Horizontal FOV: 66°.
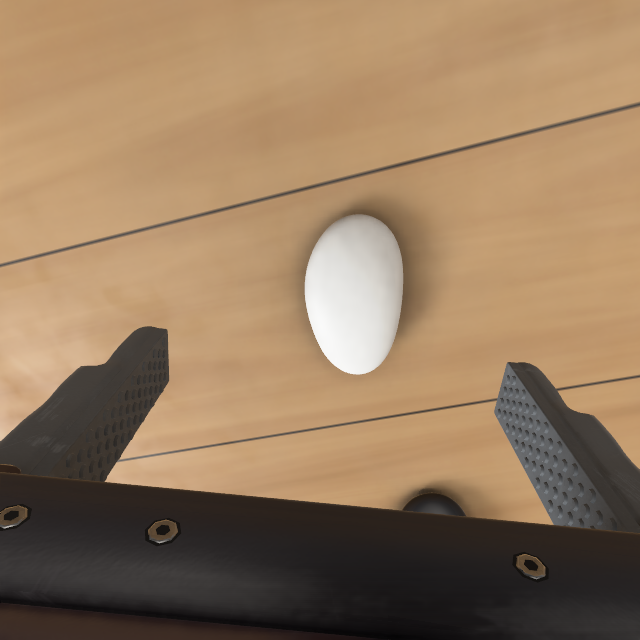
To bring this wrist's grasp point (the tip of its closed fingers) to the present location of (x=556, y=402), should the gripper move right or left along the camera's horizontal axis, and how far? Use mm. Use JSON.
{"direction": "right", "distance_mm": 61}

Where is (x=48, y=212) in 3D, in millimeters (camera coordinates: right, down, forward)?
(-144, -57, 259)

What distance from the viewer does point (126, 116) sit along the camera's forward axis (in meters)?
0.236

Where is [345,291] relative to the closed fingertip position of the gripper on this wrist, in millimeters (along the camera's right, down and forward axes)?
(7, -31, 73)

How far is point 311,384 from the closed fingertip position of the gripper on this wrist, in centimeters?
12.6

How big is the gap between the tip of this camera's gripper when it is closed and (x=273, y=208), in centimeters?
11.6

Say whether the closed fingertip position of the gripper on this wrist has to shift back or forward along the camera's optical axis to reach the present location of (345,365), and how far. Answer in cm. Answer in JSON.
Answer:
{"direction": "forward", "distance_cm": 9.3}

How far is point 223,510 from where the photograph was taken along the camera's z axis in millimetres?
71

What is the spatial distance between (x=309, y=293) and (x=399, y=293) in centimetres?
4.5

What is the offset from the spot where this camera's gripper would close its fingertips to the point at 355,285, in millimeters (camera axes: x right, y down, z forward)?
(12, -34, 72)

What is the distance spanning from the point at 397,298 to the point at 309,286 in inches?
1.73

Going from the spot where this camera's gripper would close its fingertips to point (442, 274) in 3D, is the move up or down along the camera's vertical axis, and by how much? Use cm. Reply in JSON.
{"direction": "up", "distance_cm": 4.1}

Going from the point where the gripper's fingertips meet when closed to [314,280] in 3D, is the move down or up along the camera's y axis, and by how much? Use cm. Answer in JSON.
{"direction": "up", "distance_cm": 3.6}

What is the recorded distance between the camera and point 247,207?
24.9 centimetres

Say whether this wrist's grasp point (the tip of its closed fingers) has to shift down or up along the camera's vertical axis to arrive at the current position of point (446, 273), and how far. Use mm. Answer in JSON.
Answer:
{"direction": "up", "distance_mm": 41}

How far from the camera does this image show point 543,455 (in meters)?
0.127

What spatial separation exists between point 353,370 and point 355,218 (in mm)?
79

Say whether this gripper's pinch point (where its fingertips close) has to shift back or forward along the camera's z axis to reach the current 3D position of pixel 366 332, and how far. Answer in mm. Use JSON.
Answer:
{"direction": "forward", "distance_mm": 80}

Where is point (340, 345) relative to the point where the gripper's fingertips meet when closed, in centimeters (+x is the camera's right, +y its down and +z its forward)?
(0.6, -0.4, 8.6)

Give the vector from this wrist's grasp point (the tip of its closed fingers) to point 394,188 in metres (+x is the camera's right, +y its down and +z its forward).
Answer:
(0.032, -0.081, 0.076)
